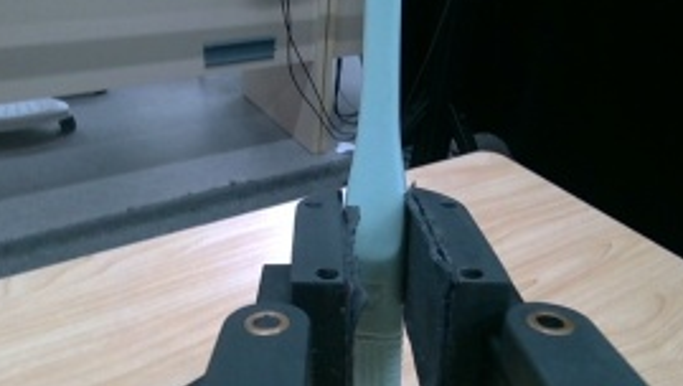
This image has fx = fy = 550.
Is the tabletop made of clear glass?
No, the tabletop has a light wood-grain surface.
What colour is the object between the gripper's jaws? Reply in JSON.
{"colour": "light blue"}
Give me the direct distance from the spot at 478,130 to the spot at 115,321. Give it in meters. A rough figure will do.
~1.4 m.
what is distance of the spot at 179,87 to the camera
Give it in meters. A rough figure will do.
~2.2 m.
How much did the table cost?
Can't tell from the photo.
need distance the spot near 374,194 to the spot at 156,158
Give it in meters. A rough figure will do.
~1.7 m.
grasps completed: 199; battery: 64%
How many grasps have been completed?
199 grasps
